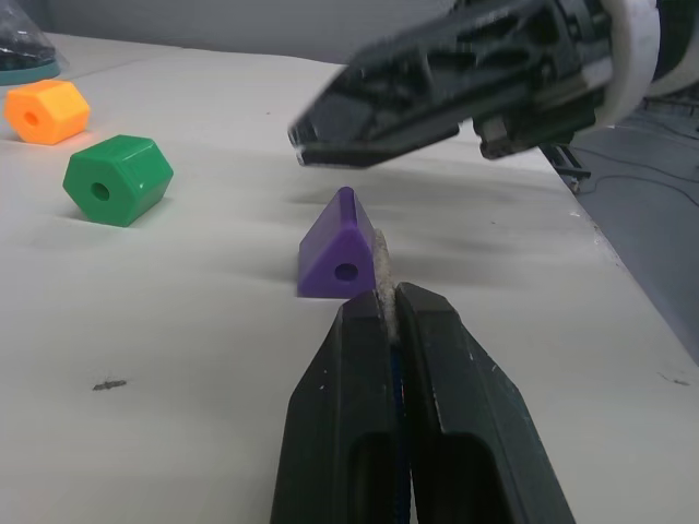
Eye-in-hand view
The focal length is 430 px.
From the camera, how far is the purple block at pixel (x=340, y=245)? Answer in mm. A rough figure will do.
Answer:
Around 135 millimetres
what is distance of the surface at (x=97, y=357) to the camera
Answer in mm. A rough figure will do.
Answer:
Around 118 millimetres
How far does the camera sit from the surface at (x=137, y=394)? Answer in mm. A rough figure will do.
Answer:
Around 109 millimetres
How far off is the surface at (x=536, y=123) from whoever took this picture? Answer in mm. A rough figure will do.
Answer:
Around 137 millimetres
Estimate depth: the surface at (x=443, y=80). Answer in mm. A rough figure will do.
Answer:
Around 115 millimetres
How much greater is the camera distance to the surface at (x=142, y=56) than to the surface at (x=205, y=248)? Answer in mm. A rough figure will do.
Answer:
Around 321 millimetres
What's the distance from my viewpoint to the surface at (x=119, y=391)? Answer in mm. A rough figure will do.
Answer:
Around 109 millimetres
